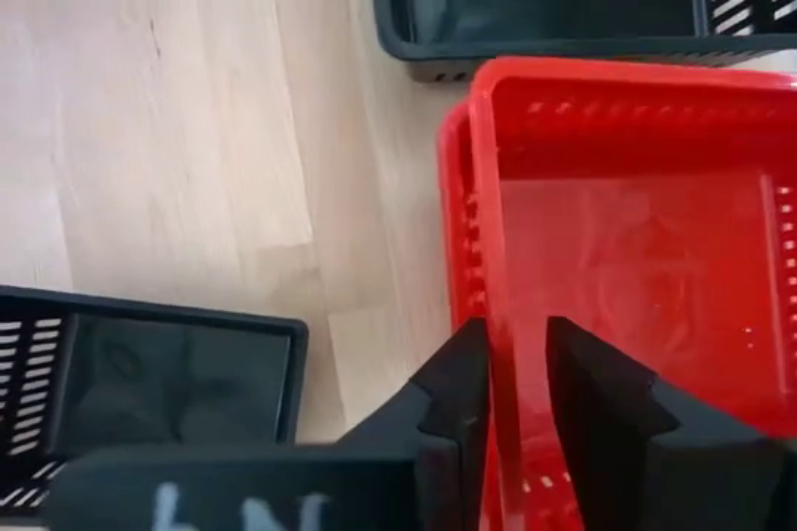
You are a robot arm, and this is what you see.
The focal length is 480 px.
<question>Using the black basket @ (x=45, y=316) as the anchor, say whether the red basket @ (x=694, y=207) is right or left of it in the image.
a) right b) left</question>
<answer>a</answer>
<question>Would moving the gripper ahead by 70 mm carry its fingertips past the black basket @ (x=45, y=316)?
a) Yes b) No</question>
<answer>b</answer>
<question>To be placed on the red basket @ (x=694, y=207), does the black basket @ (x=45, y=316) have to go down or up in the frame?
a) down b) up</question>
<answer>b</answer>
